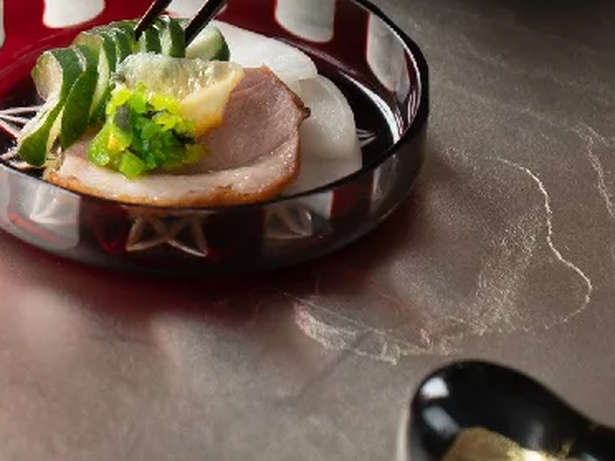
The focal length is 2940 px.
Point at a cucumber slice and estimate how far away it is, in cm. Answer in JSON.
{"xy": [53, 99], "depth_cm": 58.0}
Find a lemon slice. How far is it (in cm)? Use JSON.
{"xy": [184, 85], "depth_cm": 56.5}
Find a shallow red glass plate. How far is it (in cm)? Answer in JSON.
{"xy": [179, 233], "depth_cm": 55.9}
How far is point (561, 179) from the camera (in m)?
0.600
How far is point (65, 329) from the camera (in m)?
0.557
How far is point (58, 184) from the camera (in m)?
0.563
